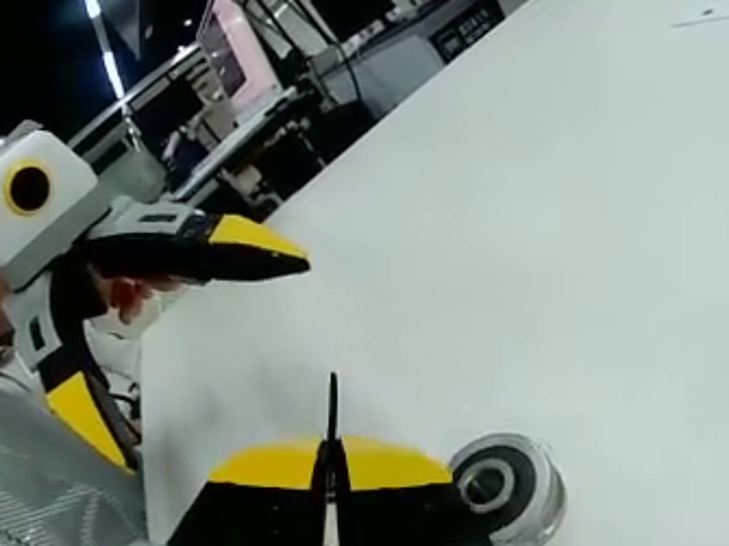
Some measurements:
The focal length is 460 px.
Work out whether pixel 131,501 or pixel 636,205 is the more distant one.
pixel 131,501
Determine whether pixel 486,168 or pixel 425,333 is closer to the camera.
pixel 425,333
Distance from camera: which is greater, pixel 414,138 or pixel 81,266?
pixel 414,138
